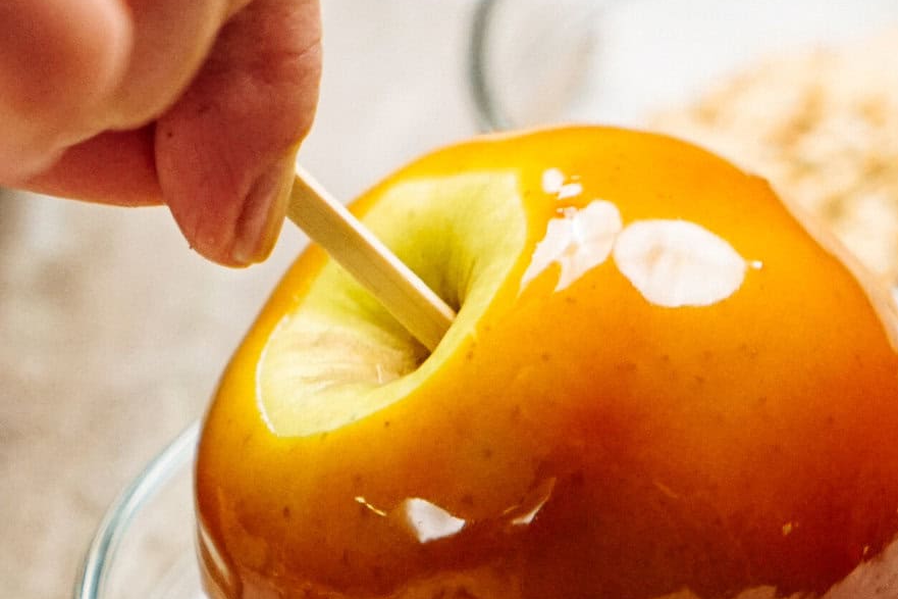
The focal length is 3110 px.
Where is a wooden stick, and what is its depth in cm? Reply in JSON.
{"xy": [370, 262], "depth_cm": 31.8}
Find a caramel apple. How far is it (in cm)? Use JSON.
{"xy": [588, 486], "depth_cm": 31.3}
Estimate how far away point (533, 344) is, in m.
0.315
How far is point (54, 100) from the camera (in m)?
0.266
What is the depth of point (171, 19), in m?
0.274
